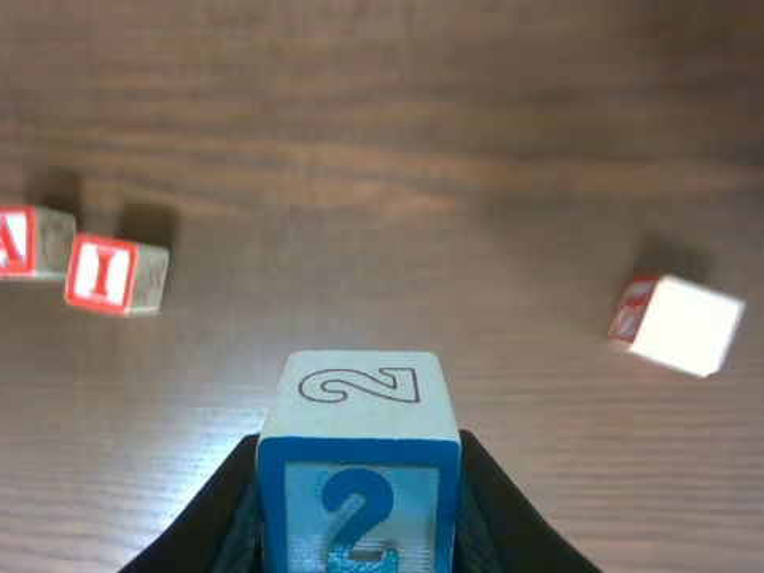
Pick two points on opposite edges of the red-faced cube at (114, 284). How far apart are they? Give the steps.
Real span ≈ 3.1 cm
Edges: (110, 312), (123, 240)
Span in the image = √((123 − 110)² + (312 − 240)²) = 73 px
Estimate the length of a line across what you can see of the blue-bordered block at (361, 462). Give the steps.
Real span ≈ 2.9 cm
Edges: (257, 462), (459, 462)
Span in the image = 459 − 257 = 202 px
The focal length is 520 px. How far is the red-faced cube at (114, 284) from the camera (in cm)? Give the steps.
Depth = focal length × real span / span in the image = 520 × 3.1 / 73 = 22.1 cm
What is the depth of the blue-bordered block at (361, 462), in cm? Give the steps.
Depth = focal length × real span / span in the image = 520 × 2.9 / 202 = 7.5 cm
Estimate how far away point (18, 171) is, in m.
0.257
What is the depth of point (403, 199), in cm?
23.6
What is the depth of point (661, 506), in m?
0.221
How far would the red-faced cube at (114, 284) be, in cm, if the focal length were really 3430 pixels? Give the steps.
Depth = focal length × real span / span in the image = 3430 × 3.1 / 73 = 145.7 cm
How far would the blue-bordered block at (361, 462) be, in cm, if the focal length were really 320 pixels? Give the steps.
Depth = focal length × real span / span in the image = 320 × 2.9 / 202 = 4.6 cm
